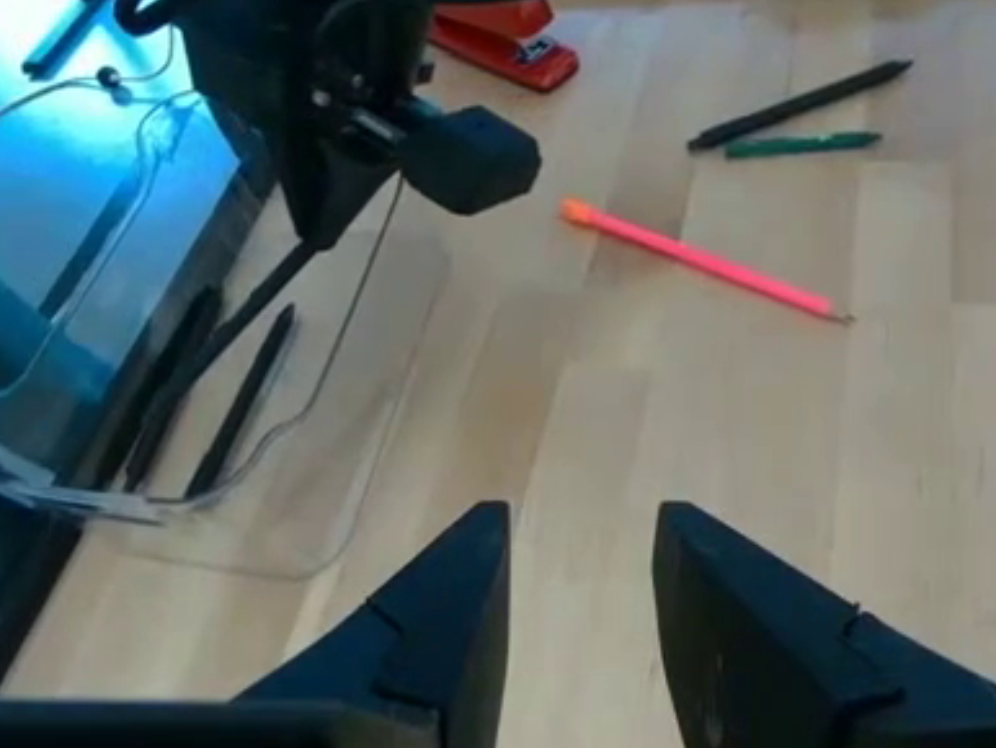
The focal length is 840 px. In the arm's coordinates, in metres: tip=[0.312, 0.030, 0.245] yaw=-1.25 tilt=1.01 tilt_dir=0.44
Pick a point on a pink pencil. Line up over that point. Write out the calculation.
Pink pencil: pixel (581, 212)
Where the gripper would land: below the image
Offset right in the image ≈ -0.014 m
Offset up in the image ≈ 0.343 m
Image right, in the arm's axes = (cos(yaw), sin(yaw)) = (cos(-1.25), sin(-1.25)) = (0.315, -0.949)
Image up, in the arm's axes = (-sin(yaw), cos(yaw)) = (0.949, 0.315)
Move = offset right * image right + offset up * image up = -0.014 * (0.315, -0.949) + 0.343 * (0.949, 0.315) = (0.321, 0.121) m
Goal = tip + move = (0.312, 0.030) + (0.321, 0.121) = (0.633, 0.151) m
Distance to move = sqrt(0.321^2 + 0.121^2) = 0.343 m
Already lined up (within 0.02 m)? 0.343 >= 0.02, so no
